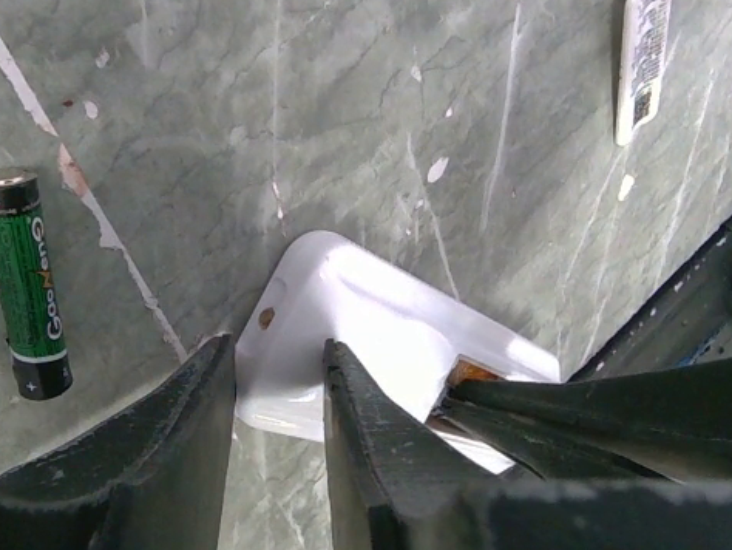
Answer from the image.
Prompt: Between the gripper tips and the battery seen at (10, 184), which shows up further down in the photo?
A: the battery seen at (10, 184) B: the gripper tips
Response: B

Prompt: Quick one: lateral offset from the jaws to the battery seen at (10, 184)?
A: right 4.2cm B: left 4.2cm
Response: B

